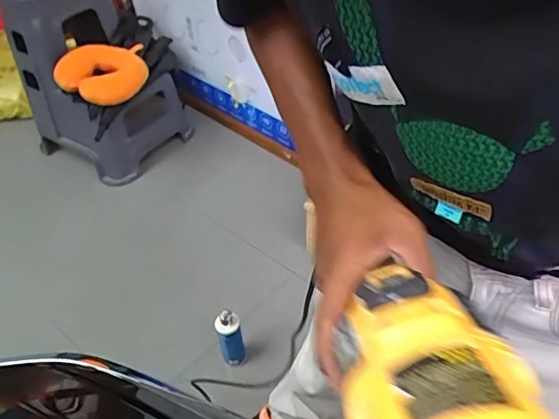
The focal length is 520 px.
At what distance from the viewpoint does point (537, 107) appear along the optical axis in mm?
263

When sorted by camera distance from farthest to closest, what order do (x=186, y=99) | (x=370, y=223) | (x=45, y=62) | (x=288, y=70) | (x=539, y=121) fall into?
(x=186, y=99)
(x=45, y=62)
(x=288, y=70)
(x=370, y=223)
(x=539, y=121)

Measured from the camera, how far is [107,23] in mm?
1950

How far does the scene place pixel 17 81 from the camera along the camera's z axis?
2.49 meters

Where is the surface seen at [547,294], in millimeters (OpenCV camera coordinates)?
(227, 72, 443)

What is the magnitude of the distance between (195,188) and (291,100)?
1887mm

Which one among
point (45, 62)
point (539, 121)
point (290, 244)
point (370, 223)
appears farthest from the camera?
point (45, 62)

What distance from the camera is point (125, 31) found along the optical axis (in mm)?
2005

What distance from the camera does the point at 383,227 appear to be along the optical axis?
360 millimetres

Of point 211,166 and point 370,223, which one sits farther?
point 211,166

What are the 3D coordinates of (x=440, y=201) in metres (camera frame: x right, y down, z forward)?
(0.116, -0.006, 0.377)

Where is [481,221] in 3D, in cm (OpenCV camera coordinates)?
(14.2, 0.8, 36.7)

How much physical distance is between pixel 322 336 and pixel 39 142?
2.23 m

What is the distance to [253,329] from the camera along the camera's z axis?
58.58 inches

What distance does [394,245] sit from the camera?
1.168 feet

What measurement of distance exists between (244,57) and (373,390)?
1825mm

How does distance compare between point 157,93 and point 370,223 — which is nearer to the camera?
point 370,223

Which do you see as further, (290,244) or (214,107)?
(214,107)

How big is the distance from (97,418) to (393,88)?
34.07 inches

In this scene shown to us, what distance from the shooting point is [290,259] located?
5.248ft

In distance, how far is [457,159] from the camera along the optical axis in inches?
12.54

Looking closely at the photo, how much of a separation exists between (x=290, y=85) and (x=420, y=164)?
5.81 inches

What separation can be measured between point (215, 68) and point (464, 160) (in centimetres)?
187.9
